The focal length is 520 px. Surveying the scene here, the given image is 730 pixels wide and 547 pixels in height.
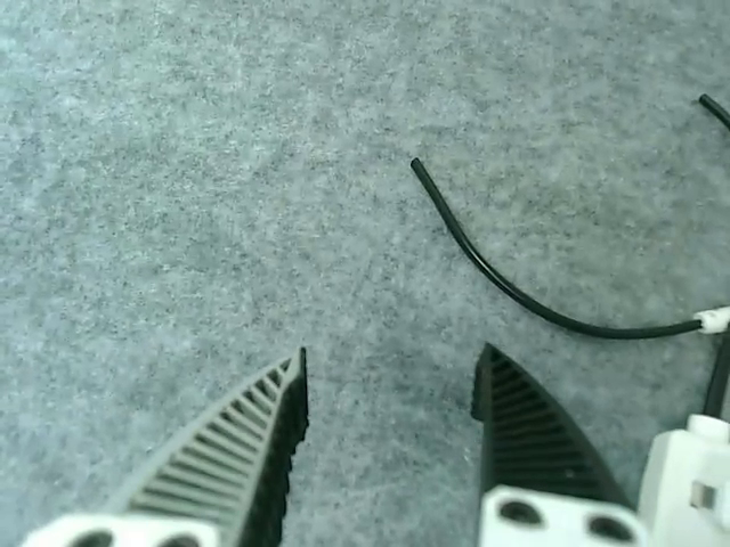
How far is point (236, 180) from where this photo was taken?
0.653 feet

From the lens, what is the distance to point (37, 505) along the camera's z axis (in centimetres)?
16.9

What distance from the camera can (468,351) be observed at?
0.597 feet

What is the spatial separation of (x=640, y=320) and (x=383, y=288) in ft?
0.307

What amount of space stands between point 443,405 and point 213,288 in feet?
0.297

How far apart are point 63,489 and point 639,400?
0.196 m

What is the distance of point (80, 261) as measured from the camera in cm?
18.8

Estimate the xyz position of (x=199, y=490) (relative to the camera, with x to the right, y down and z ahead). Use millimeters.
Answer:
(-25, 35, 83)

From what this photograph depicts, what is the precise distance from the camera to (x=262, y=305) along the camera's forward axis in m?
0.185

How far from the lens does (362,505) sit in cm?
16.8

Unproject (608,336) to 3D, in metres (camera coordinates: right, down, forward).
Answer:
(0.090, 0.024, 0.184)

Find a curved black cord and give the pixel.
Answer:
(510, 288)

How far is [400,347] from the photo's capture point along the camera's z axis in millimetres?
182

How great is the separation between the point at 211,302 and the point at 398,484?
89 millimetres

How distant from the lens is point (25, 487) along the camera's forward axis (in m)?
0.170
